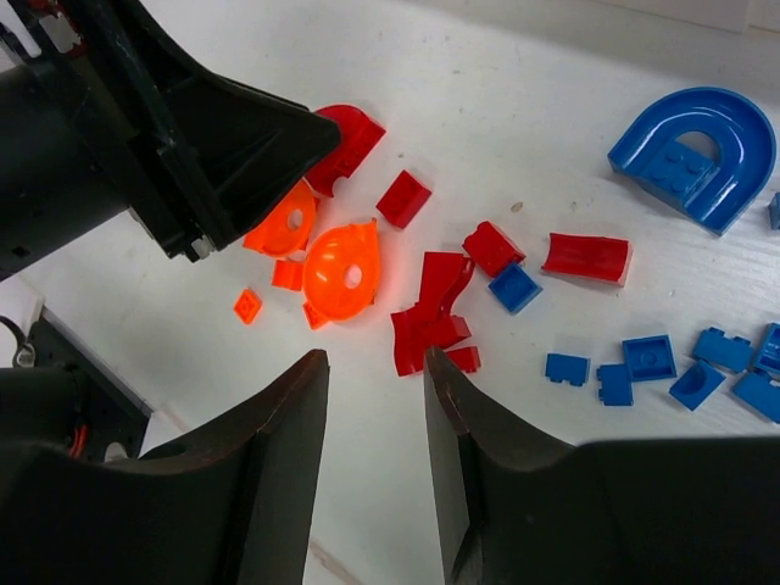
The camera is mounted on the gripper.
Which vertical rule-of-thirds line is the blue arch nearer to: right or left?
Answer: Right
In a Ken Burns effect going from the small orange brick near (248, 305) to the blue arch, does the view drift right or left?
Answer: Right
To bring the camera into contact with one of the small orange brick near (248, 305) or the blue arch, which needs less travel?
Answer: The blue arch
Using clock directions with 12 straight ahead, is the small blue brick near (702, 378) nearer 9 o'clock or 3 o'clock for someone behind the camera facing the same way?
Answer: 3 o'clock
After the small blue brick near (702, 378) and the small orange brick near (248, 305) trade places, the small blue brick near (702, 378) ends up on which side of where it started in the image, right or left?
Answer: Left
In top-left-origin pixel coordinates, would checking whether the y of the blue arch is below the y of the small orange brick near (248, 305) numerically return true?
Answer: Yes
